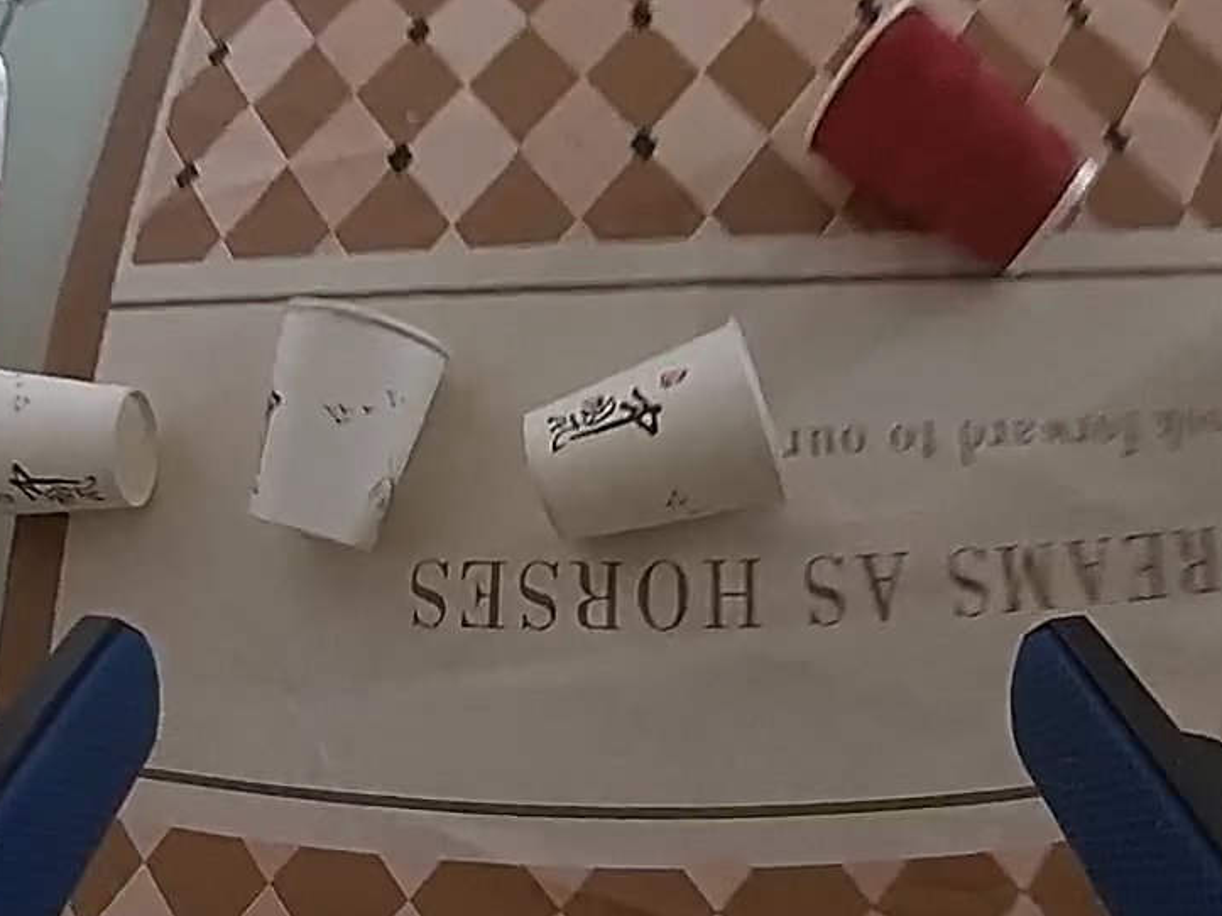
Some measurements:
The length of the white paper cup at (350, 374) is about 0.091 m.
Edge to edge, the white paper cup at (350, 374) spans 0.061 m.
